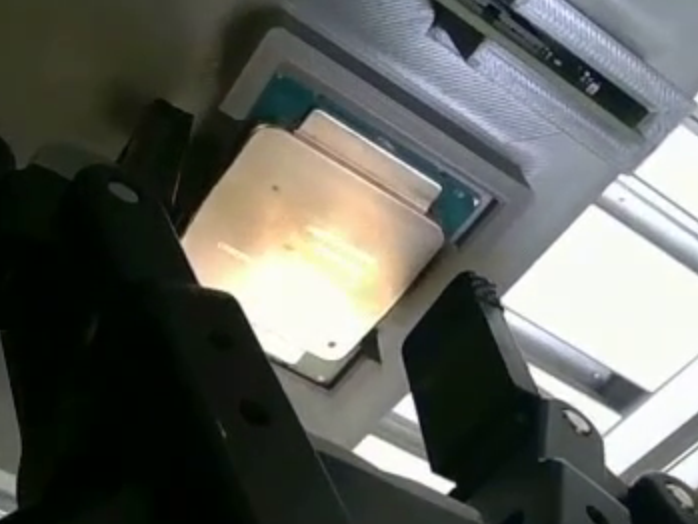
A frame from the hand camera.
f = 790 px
Operator: what is distance of the surface at (73, 75) to the camera
[mm]
Robot: 139 mm
Operator: What distance separates the surface at (545, 489) from the camera (mm)?
Robot: 100 mm
Operator: I want the depth gap: how far behind the surface at (331, 25) is the surface at (599, 425) (mm)?
Robot: 68 mm
Operator: Compared with the surface at (477, 265), is the surface at (233, 177) farther from the camera?
Robot: No
Operator: Find the distance between the surface at (351, 445) and the camera. [mm]
Robot: 195 mm
